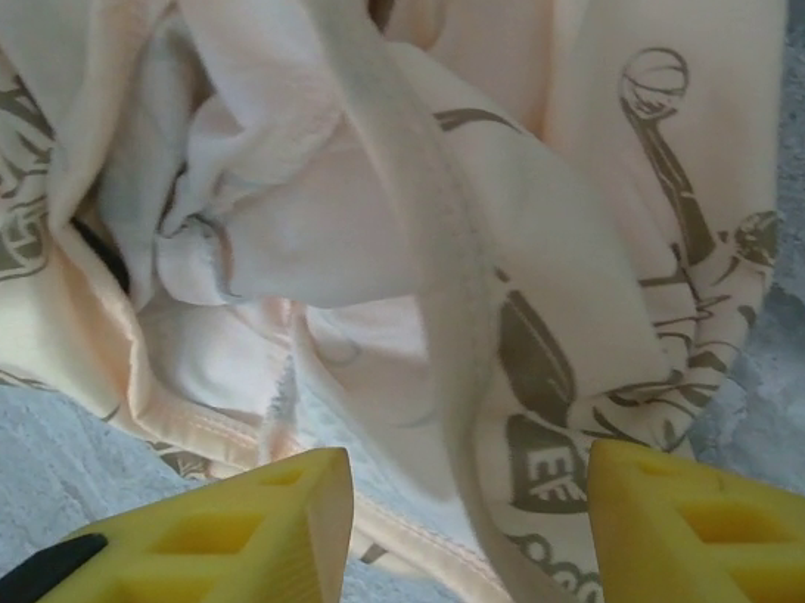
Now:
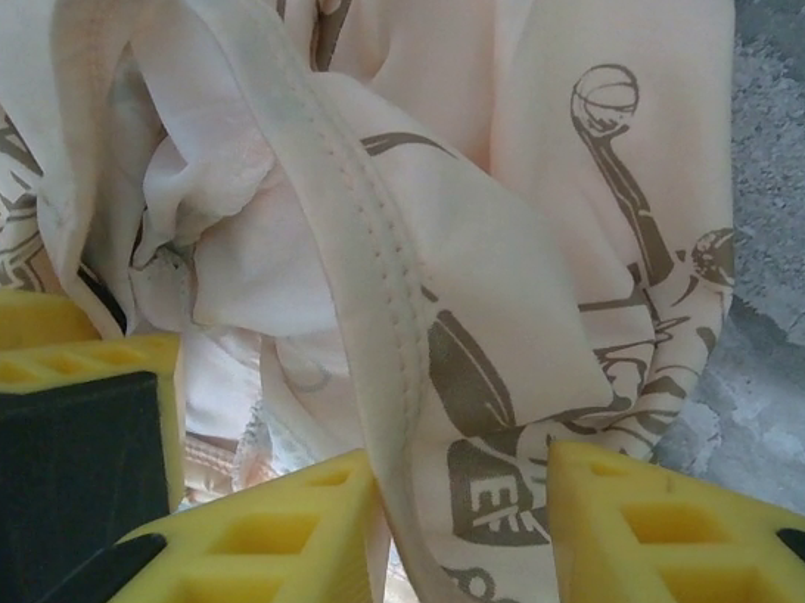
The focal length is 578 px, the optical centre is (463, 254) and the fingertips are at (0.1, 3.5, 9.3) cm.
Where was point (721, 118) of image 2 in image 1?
[769, 105]
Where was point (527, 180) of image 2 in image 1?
[579, 160]
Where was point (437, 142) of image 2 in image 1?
[508, 120]
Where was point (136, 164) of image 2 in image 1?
[170, 125]
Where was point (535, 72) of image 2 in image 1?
[595, 53]
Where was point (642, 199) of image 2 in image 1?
[685, 181]
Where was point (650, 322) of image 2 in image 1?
[691, 299]
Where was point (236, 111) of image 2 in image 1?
[299, 76]
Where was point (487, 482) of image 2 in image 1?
[543, 453]
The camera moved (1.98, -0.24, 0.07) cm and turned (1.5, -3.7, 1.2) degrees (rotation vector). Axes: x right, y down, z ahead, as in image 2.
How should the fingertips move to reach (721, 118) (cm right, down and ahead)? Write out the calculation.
In image 1: (769, 105)
Lens distortion: small
Without the rotation = (769, 105) rotated by (-1.5, 3.7, -1.2) degrees = (813, 109)
Disparity in x = 813 − 721 = 92 px
Pixels from centre = 813 − 463 = 350 px
Depth = (focal length × move right − pixels from centre × move ahead) ÷ disparity = (578 × 1.98 − 350 × 0.07) ÷ 92 = (1144.44 − 24.5) ÷ 92 = 1119.94 ÷ 92 = 12.2 cm
Right of the camera = (x − centre x) × depth ÷ focal length = (721 − 463) × 12.2 ÷ 578 = 5.4 cm
Down from the camera = (y − centre y) × depth ÷ focal length = (118 − 254) × 12.2 ÷ 578 = -2.9 cm
From the fingertips = (right, down, depth) − fingertips = (5.4, -2.9, 12.2) − (0.1, 3.5, 9.3) = (5.3, -6.4, 2.9) cm
If I closed now, would that point be between the fingertips? no
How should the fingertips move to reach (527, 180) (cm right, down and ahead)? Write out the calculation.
In image 1: (579, 160)
Lens distortion: small
Without the rotation = (579, 160) rotated by (-1.5, 3.7, -1.2) degrees = (616, 171)
Disparity in x = 616 − 527 = 89 px
Pixels from centre = 616 − 463 = 153 px
Depth = (focal length × move right − pixels from centre × move ahead) ÷ disparity = (578 × 1.98 − 153 × 0.07) ÷ 89 = (1144.44 − 10.71) ÷ 89 = 1133.73 ÷ 89 = 12.7 cm
Right of the camera = (x − centre x) × depth ÷ focal length = (527 − 463) × 12.7 ÷ 578 = 1.4 cm
Down from the camera = (y − centre y) × depth ÷ focal length = (180 − 254) × 12.7 ÷ 578 = -1.6 cm
From the fingertips = (right, down, depth) − fingertips = (1.4, -1.6, 12.7) − (0.1, 3.5, 9.3) = (1.3, -5.1, 3.4) cm
If I closed now, would that point be between the fingertips? no
